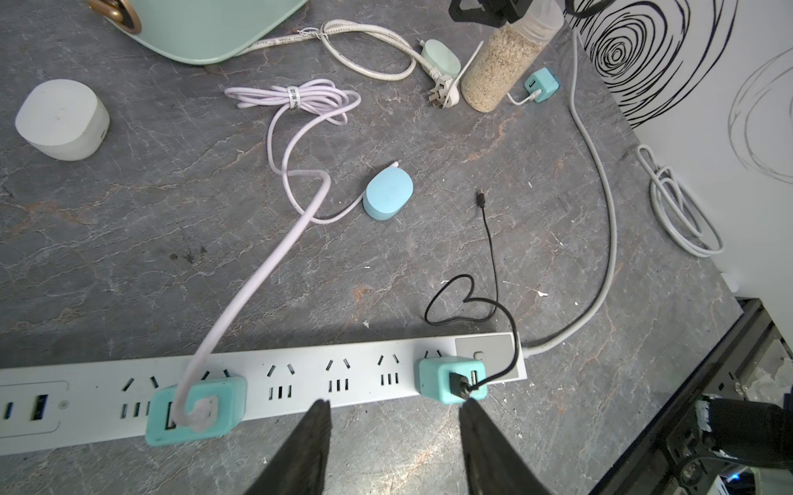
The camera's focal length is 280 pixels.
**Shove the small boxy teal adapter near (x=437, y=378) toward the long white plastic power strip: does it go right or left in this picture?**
left

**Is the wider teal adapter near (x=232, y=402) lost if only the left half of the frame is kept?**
no

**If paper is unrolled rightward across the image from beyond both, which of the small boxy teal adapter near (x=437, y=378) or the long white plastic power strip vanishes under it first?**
the long white plastic power strip

